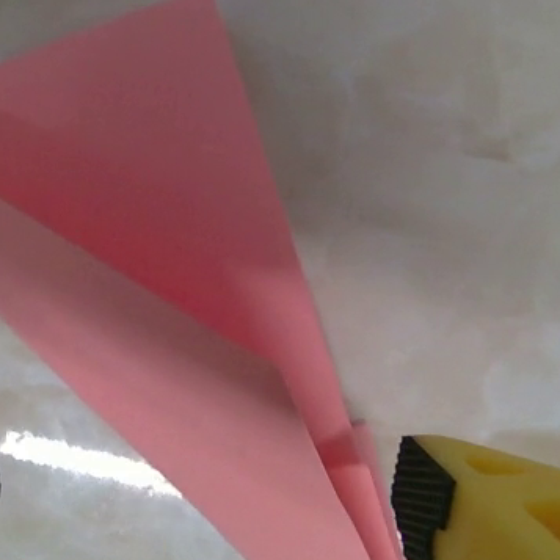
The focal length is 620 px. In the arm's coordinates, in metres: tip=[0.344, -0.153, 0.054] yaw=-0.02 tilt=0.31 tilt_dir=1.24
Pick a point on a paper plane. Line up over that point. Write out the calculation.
Paper plane: at (124, 217)
Going straight down, the gripper lands at: (177, 367)
Gap right in the picture: about -0.011 m
Gap up in the picture: about 0.032 m
Picture right, in the arm's axes = (cos(yaw), sin(yaw)) = (cos(-0.02), sin(-0.02)) = (1.000, -0.020)
Picture up, in the arm's axes = (-sin(yaw), cos(yaw)) = (0.020, 1.000)
Move = gap right * picture right + gap up * picture up = -0.011 * (1.000, -0.020) + 0.032 * (0.020, 1.000) = (-0.010, 0.032) m
Goal = tip + move = (0.344, -0.153) + (-0.010, 0.032) = (0.334, -0.121) m
Distance to move = sqrt((-0.010)^2 + 0.032^2) = 0.034 m
Lined up before the move (within 0.02 m)? 0.034 >= 0.02, so no
